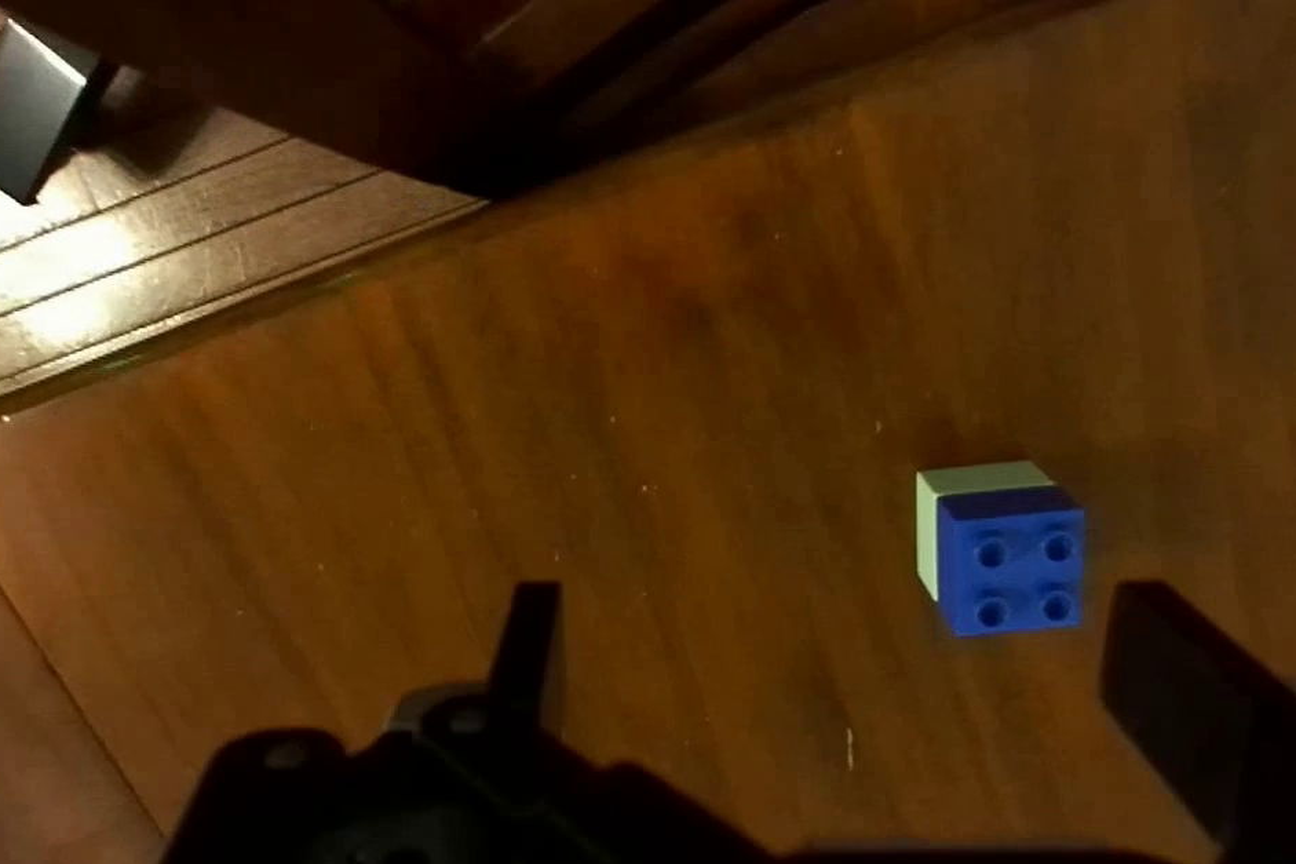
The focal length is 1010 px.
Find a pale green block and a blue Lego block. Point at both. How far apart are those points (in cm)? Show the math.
Pale green block: at (939, 484), depth: about 27.8 cm
Blue Lego block: at (1007, 528), depth: about 25.2 cm
Gap across the image: about 1.5 cm
Depth gap = 27.8 - 25.2 = 2.6 cm
Distance = sqrt(gap across the image^2 + depth gap^2) = sqrt(1.5^2 + 2.6^2) = 3.0 cm
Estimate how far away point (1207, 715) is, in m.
0.13
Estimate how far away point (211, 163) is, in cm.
103.2
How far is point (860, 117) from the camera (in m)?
0.26
